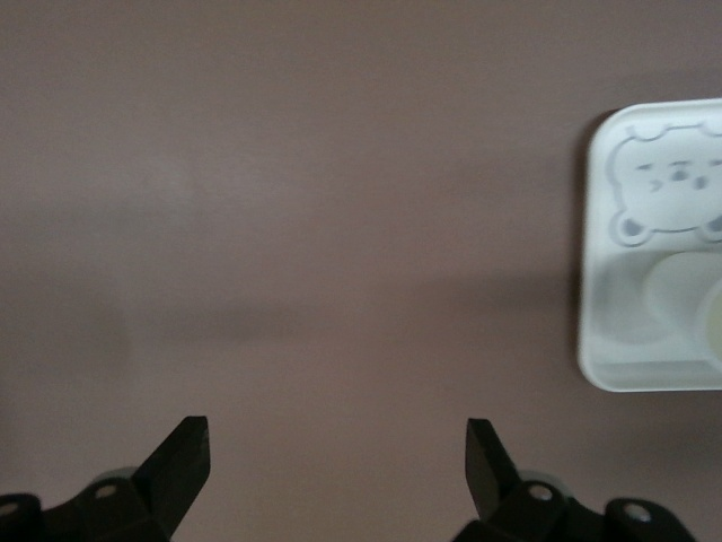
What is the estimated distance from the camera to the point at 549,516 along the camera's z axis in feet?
0.31

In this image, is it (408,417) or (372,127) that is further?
(408,417)

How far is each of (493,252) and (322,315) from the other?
0.492 ft

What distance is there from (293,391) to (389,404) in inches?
3.38

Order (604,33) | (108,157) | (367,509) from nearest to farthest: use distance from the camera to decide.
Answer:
(604,33), (108,157), (367,509)

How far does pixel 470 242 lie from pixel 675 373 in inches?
7.87

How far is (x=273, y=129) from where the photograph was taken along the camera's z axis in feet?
1.12

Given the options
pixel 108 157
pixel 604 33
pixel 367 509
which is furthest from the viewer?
pixel 367 509

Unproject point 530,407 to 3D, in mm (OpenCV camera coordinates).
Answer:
(143, 113, 375)

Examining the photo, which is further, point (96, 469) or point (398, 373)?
point (96, 469)

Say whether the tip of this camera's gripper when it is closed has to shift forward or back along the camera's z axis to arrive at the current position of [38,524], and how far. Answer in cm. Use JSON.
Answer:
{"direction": "back", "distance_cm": 6.5}

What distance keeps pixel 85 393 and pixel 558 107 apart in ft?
1.56

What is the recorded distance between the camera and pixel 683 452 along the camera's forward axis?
1.225 feet

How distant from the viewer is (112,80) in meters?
0.34

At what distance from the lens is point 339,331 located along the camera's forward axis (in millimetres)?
373

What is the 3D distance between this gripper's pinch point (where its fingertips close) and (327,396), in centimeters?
22.9

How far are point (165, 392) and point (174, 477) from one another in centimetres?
30.7

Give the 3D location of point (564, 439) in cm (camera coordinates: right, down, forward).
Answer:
(17.5, 14.3, 37.9)

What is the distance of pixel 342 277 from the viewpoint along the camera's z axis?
14.26 inches

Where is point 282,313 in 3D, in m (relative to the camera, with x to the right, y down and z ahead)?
(-0.070, 0.032, 0.373)

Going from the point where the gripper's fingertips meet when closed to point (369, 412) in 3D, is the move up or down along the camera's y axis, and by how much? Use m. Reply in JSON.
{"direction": "down", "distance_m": 0.059}

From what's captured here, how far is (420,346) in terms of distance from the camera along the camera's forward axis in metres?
0.37

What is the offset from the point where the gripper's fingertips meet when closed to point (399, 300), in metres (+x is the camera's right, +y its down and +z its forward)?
(0.040, -0.042, 0.199)

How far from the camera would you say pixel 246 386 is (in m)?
0.39

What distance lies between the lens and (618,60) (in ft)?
1.02

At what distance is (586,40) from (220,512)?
51.2 centimetres
